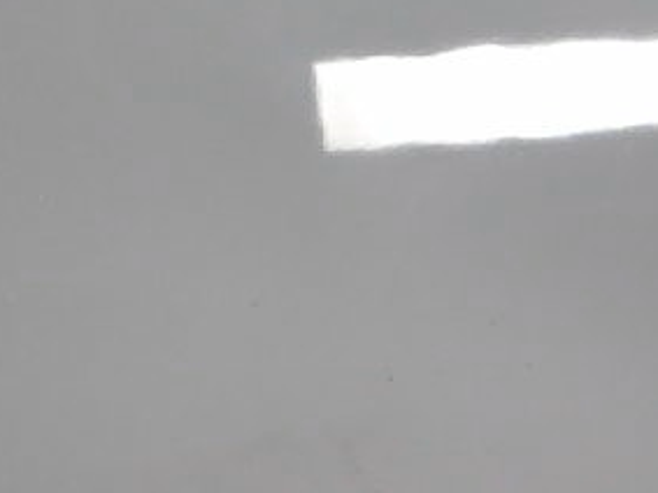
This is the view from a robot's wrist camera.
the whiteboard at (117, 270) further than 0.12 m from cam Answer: yes
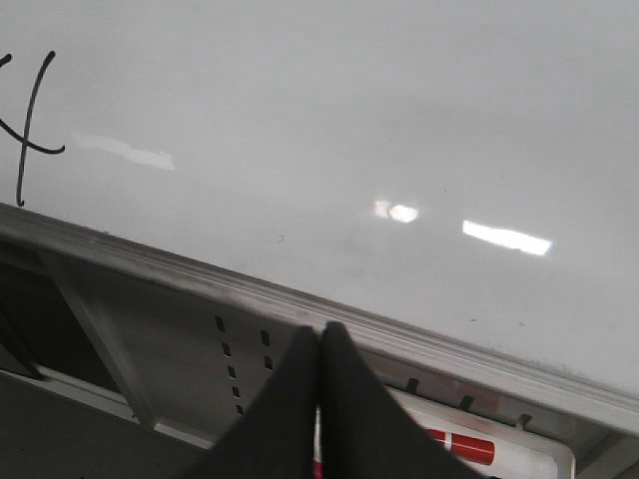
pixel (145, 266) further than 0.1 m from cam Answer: yes
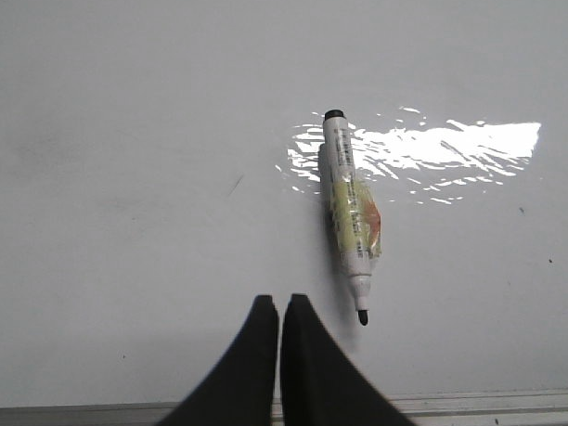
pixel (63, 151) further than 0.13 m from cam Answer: yes
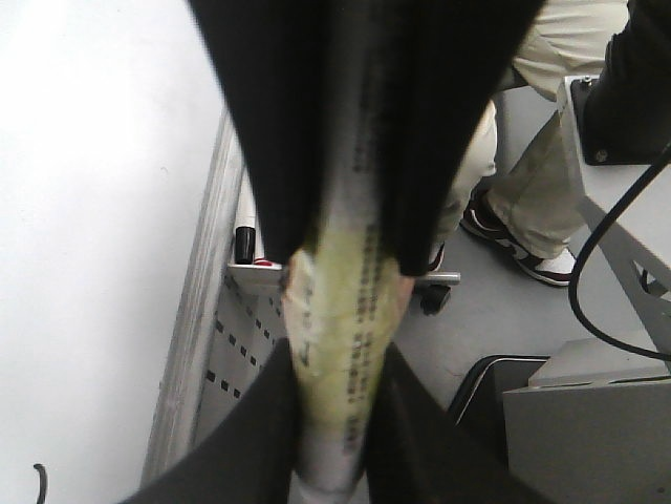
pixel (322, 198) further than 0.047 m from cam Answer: yes
